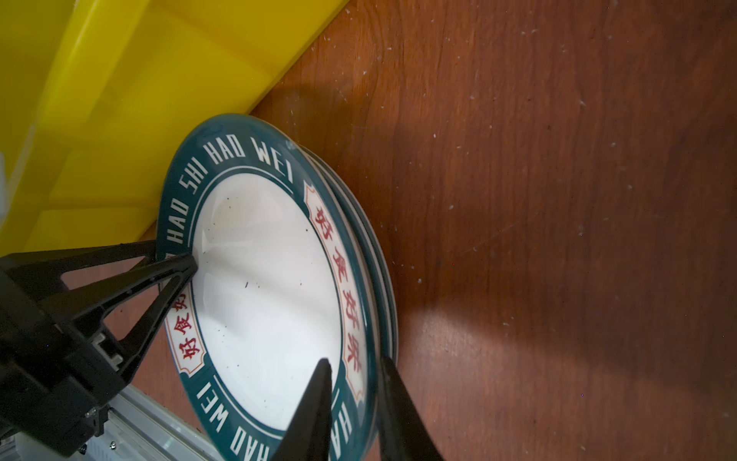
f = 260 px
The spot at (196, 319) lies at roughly 203 mm from the camera.
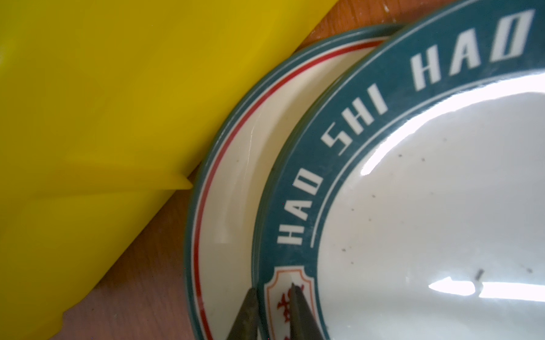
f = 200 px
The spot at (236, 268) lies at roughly 98 mm from the camera.
